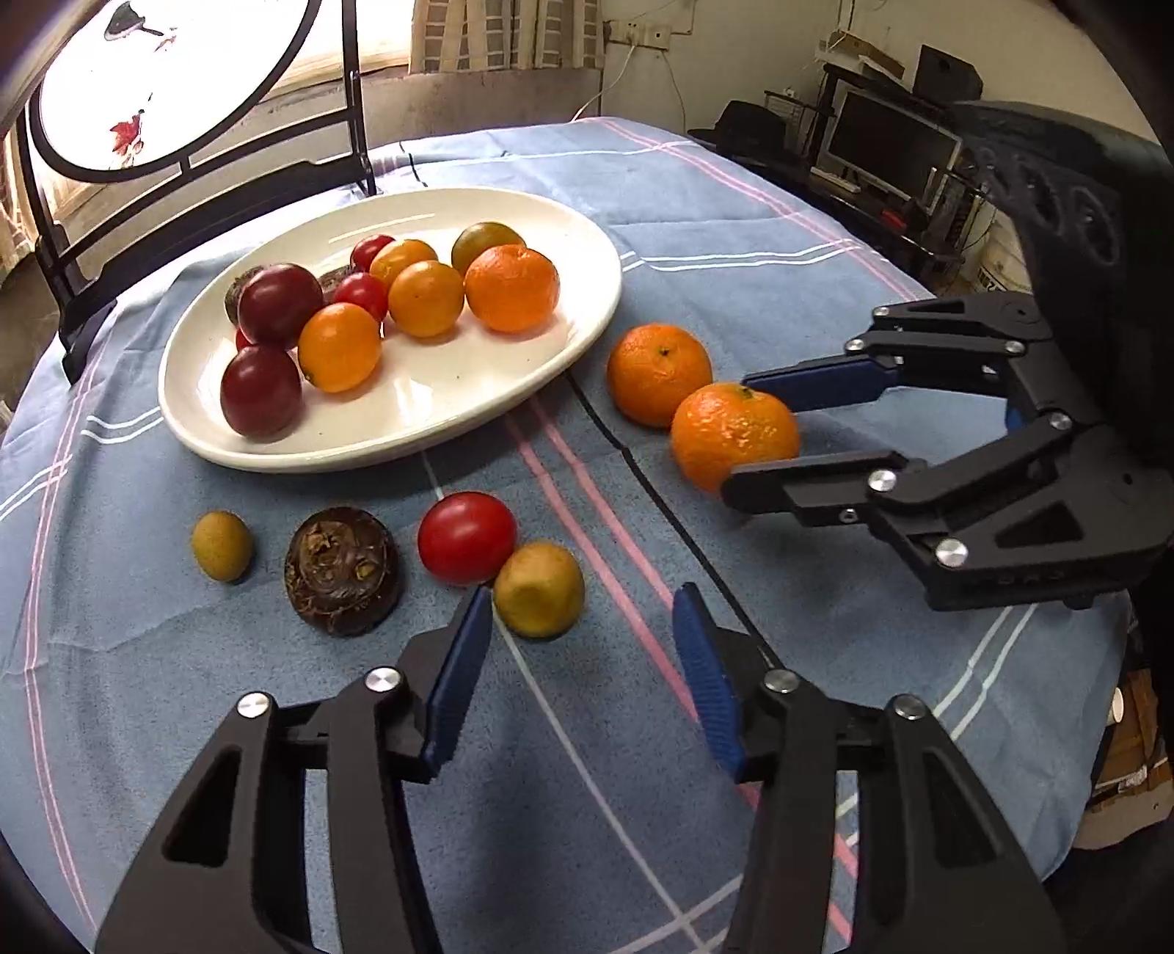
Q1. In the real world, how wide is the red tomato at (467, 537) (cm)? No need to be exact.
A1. 3

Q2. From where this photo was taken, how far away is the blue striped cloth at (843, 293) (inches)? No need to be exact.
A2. 11

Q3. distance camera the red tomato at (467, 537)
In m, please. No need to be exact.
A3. 0.13

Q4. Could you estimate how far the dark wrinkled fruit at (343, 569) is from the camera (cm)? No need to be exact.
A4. 12

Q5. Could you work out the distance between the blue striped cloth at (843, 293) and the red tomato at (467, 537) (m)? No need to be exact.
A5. 0.33

